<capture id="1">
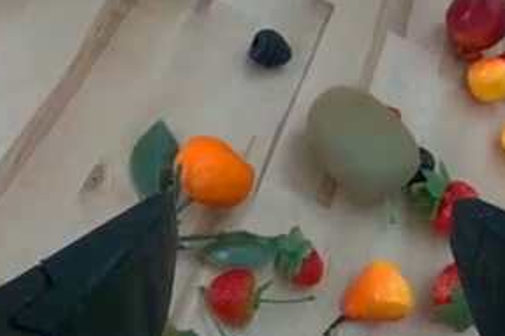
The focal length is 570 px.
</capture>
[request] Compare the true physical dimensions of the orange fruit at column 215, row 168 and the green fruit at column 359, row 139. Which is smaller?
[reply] orange fruit
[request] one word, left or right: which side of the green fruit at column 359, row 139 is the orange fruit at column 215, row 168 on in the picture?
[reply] left
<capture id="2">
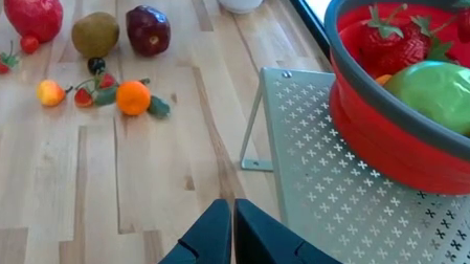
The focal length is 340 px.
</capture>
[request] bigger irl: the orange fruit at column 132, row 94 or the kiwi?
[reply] kiwi
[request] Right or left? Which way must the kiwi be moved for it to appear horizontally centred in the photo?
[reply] right
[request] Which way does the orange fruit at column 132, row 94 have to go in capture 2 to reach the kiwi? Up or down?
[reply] up
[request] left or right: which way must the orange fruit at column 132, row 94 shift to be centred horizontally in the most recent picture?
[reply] right
